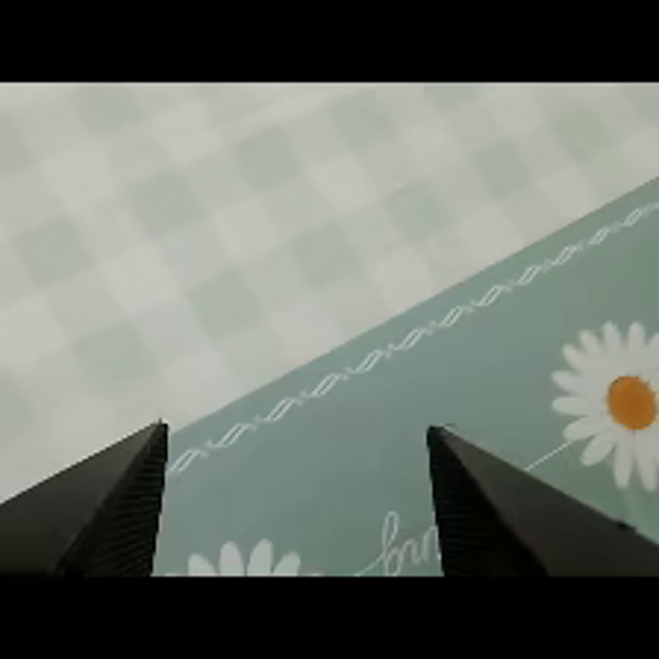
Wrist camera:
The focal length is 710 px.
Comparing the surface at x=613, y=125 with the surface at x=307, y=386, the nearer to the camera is the surface at x=307, y=386.
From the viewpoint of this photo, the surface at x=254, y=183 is 0.48 meters away.
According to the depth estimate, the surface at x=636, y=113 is 0.56 meters from the camera.
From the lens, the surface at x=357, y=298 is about 0.48 meters away.
